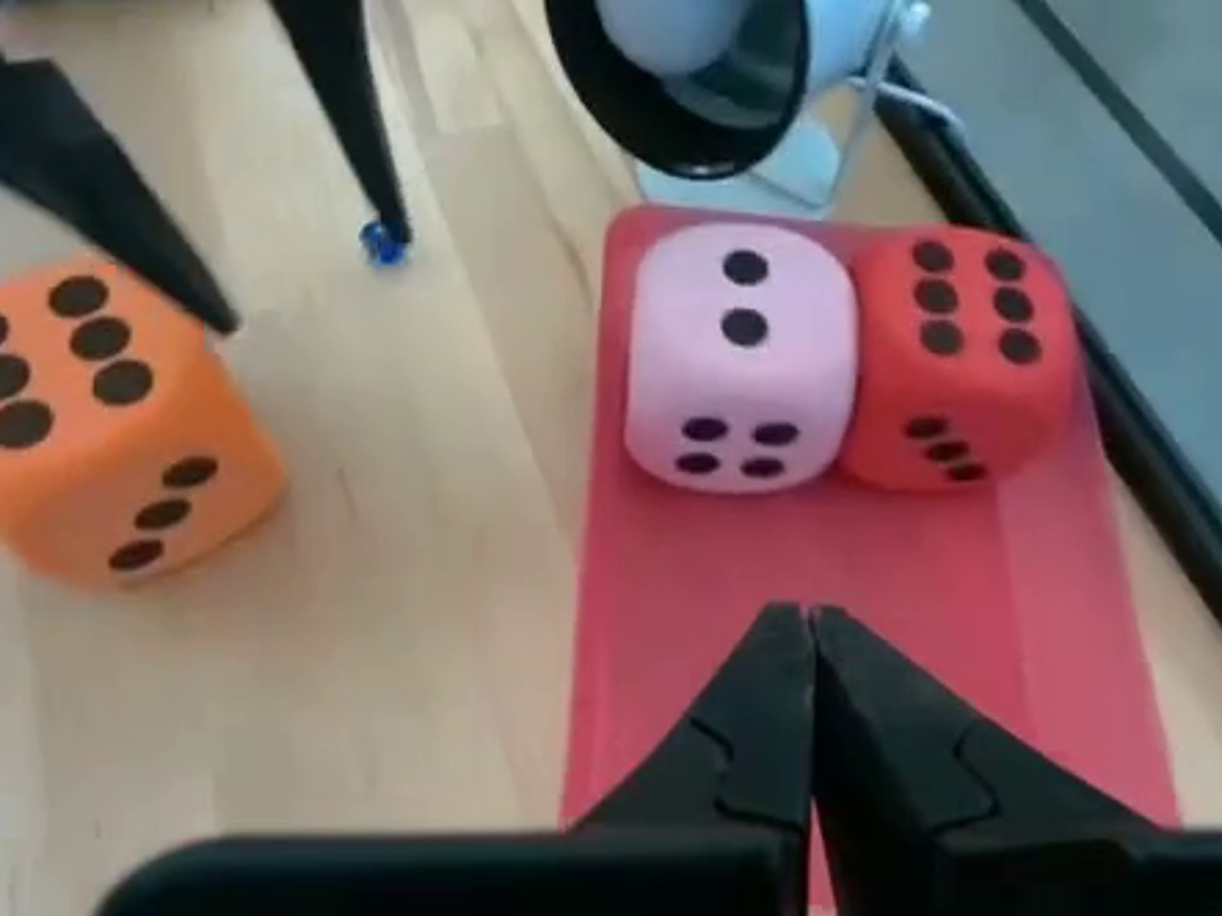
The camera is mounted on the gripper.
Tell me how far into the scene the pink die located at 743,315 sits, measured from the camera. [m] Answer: Estimated at 0.312 metres.
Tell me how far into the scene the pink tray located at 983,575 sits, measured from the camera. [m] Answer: Estimated at 0.369 metres.
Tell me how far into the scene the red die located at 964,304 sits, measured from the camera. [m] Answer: Estimated at 0.326 metres.
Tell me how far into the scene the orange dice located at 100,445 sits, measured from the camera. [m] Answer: Estimated at 0.265 metres.
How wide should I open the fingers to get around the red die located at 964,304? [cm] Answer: Around 7.8 centimetres, I'd say.
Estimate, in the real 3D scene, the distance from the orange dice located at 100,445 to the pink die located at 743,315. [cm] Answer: Close to 20.3 centimetres.
